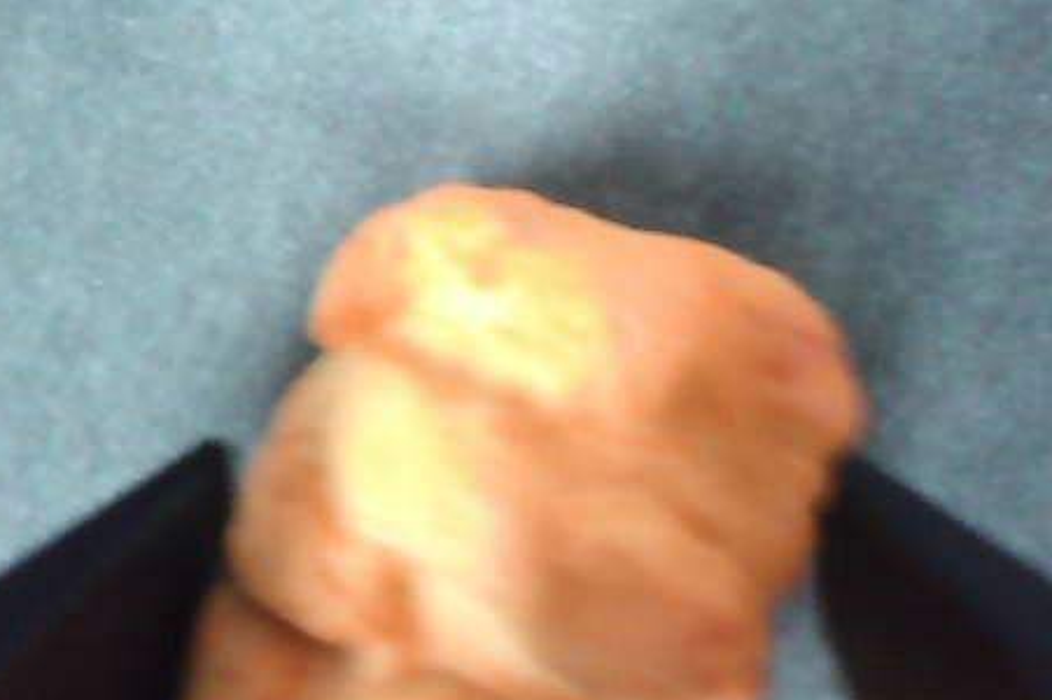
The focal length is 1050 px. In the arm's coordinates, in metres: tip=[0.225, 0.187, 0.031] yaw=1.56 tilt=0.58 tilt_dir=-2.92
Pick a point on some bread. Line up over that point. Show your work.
Bread: pixel (542, 365)
Going straight down, the gripper lands at: (521, 471)
Error right in the image ≈ 0.005 m
Error up in the image ≈ 0.011 m
Image right, in the arm's axes = (cos(yaw), sin(yaw)) = (cos(1.56), sin(1.56)) = (0.011, 1.000)
Image up, in the arm's axes = (-sin(yaw), cos(yaw)) = (-1.000, 0.011)
Move = error right · image right + error up · image up = 0.005 · (0.011, 1.000) + 0.011 · (-1.000, 0.011) = (-0.011, 0.005) m
New position = tip + move = (0.225, 0.187) + (-0.011, 0.005) = (0.214, 0.192) m
Length of the move = √((-0.011)² + 0.005²) = 0.012 m
Lined up already (within 0.02 m)? 0.012 < 0.02, so yes
